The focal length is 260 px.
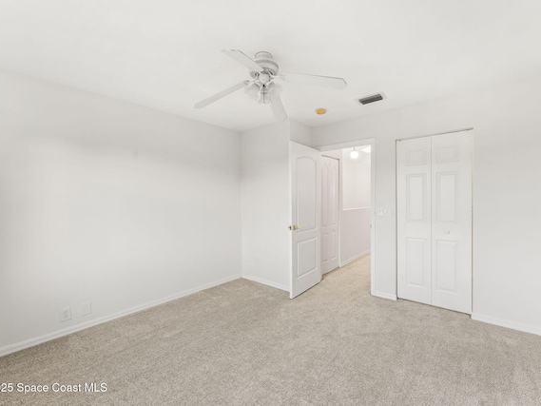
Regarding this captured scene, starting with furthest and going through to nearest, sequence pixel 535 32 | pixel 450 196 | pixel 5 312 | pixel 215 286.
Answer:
pixel 215 286 > pixel 450 196 > pixel 5 312 > pixel 535 32

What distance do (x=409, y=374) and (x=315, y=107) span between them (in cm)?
281

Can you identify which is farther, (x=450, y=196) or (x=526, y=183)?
(x=450, y=196)

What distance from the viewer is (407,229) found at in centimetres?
317

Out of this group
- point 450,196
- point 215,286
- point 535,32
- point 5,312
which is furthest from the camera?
point 215,286

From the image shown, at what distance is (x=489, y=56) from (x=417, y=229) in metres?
1.85

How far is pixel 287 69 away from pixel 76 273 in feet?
9.30

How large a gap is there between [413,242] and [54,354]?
3.77 metres

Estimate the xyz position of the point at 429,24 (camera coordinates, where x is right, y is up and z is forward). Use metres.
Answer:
(1.05, 1.18, 1.68)

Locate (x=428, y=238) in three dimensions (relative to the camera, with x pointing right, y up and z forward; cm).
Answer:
(188, -42, 302)

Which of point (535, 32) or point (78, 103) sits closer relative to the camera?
point (535, 32)

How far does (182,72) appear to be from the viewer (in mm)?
2398

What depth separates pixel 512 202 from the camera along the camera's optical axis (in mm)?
2415

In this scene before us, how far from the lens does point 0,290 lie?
7.62ft

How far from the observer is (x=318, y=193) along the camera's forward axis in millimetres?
3874

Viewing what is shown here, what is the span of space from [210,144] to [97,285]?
2.25m

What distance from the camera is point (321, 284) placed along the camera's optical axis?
3910mm

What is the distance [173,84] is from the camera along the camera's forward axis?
263 cm

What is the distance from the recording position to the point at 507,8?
1.51 metres

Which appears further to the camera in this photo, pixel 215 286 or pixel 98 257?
pixel 215 286

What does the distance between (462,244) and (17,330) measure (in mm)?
4398

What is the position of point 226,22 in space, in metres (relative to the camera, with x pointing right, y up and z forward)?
(-0.28, 1.17, 1.71)

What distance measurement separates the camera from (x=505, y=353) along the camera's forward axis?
2069 mm
